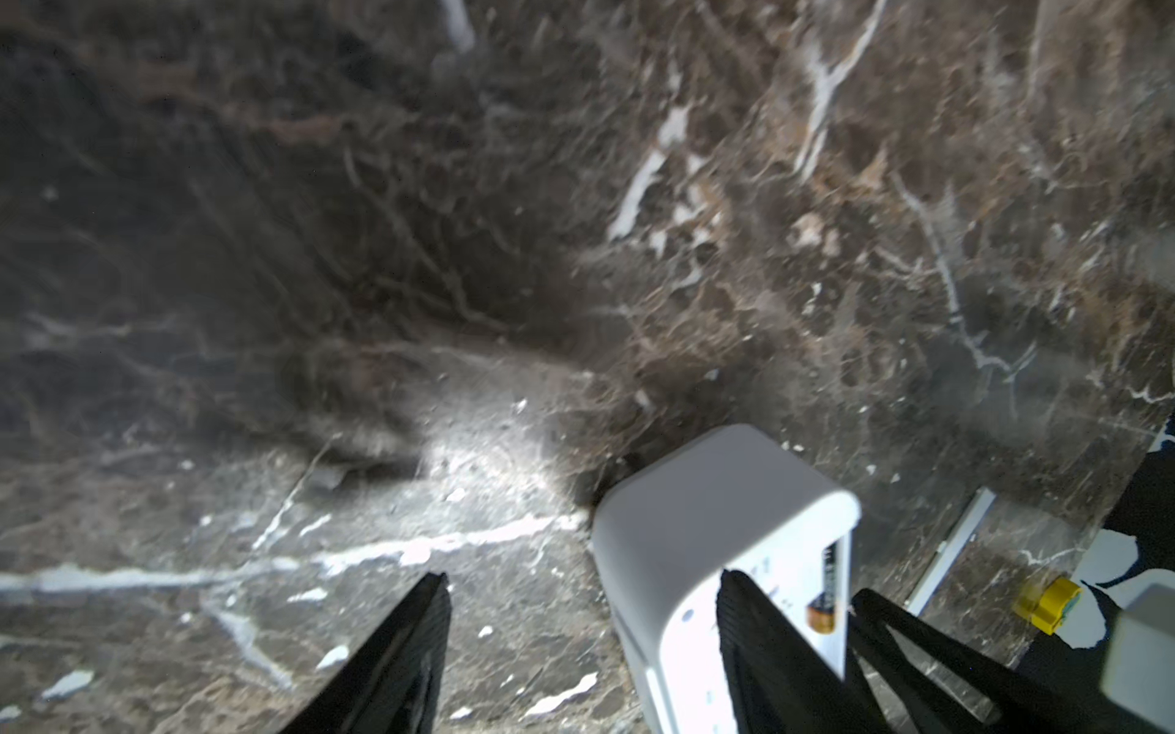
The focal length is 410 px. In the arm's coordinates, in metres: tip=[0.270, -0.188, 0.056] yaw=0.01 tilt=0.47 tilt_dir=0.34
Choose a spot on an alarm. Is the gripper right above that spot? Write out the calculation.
Alarm: pixel (700, 528)
Spot straight below the gripper: (521, 488)
Error right in the image ~ 0.042 m
Error up in the image ~ -0.003 m
Image right, in the arm's axes = (cos(yaw), sin(yaw)) = (cos(0.01), sin(0.01)) = (1.000, 0.010)
Image up, in the arm's axes = (-sin(yaw), cos(yaw)) = (-0.010, 1.000)
Move = error right * image right + error up * image up = 0.042 * (1.000, 0.010) + (-0.003) * (-0.010, 1.000) = (0.042, -0.003) m
Target = tip + move = (0.270, -0.188) + (0.042, -0.003) = (0.312, -0.191) m
Length of the move = sqrt(0.042**2 + (-0.003)**2) = 0.042 m
Lined up (within 0.02 m)? 0.042 >= 0.02, so no
